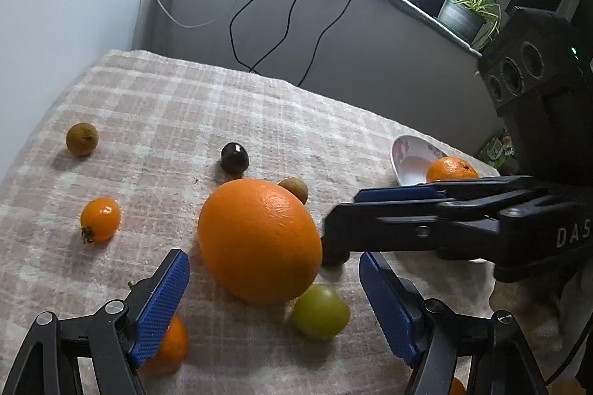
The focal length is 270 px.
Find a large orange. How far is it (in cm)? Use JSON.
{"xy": [259, 238], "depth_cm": 11.9}
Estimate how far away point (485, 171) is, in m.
0.452
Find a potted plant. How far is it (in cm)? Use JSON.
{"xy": [465, 12], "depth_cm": 50.4}
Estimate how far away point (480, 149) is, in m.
0.852
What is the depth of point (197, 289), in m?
0.143
